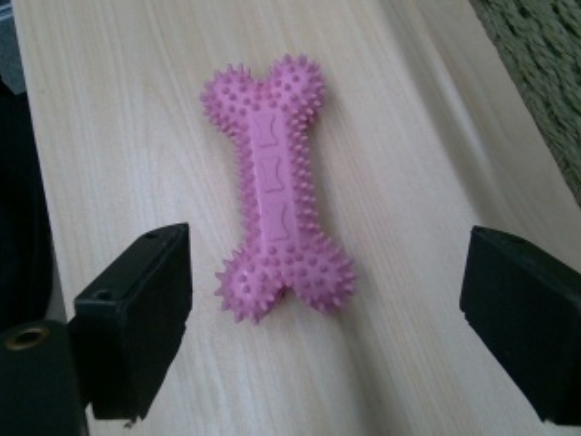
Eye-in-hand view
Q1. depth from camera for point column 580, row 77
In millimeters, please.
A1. about 155 mm

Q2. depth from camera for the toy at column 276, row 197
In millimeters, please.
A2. about 166 mm

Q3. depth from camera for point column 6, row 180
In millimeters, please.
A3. about 285 mm

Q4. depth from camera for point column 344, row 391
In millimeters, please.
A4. about 170 mm

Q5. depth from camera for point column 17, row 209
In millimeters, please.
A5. about 278 mm

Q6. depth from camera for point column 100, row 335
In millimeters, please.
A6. about 65 mm

